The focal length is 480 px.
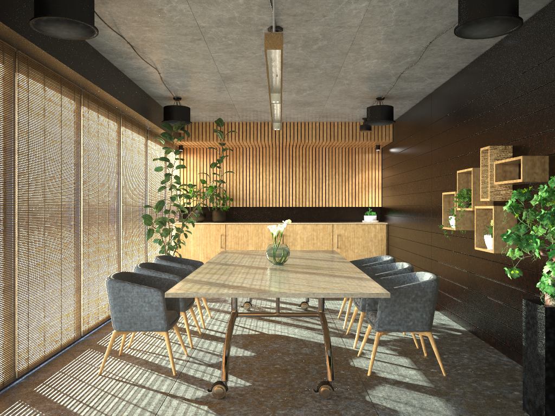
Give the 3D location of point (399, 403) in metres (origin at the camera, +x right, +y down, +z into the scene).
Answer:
(1.01, 1.61, 3.97)

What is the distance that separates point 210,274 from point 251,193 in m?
6.76

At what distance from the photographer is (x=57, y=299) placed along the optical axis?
526 cm

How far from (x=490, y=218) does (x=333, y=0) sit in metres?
2.98

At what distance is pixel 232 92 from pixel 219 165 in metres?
4.13

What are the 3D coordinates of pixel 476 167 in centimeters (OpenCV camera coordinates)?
(249, -51, 601)

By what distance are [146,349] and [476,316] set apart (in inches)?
159

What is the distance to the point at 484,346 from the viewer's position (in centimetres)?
557

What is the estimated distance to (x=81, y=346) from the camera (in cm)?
557

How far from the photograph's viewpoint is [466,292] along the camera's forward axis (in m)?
6.35

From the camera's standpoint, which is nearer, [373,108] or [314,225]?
[373,108]

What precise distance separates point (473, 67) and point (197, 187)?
283 inches

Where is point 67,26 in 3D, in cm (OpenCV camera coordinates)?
(-165, -143, 378)

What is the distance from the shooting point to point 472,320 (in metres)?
6.13

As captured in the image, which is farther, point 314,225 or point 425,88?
point 314,225

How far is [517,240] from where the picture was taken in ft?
11.3

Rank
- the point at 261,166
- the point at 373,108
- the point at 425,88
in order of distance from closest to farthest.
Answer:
the point at 425,88
the point at 373,108
the point at 261,166

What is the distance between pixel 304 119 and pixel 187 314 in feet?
16.4

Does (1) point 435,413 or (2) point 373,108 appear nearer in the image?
(1) point 435,413

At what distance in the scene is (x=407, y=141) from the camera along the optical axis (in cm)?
926

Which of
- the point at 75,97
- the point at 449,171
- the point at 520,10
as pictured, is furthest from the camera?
the point at 449,171

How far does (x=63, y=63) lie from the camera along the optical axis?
15.9 ft

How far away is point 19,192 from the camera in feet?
14.7
